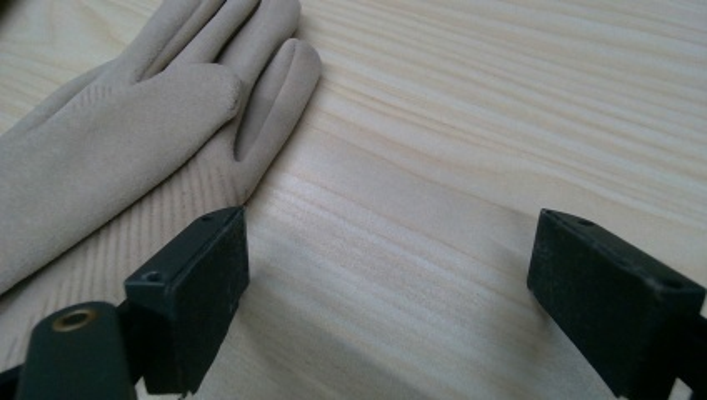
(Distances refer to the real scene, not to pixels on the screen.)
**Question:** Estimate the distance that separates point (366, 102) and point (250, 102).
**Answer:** 43 millimeters

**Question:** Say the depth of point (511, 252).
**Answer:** 110 millimeters

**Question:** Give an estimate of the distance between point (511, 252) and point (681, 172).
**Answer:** 68 millimeters

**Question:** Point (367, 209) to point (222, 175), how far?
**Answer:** 48 millimeters

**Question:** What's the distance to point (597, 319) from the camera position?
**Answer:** 69 millimeters

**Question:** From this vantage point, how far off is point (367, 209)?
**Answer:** 118 millimeters

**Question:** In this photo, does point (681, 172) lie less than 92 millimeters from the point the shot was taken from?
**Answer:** No

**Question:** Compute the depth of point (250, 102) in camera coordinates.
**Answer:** 133 millimeters

